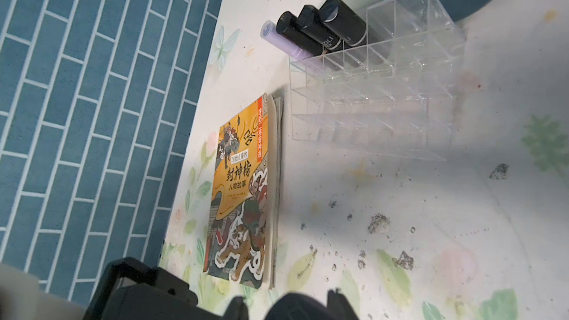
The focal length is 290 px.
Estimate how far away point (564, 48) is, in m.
0.193
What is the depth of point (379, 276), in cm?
25.1
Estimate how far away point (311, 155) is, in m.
0.346
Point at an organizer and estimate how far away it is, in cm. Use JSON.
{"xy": [375, 116], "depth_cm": 28.9}
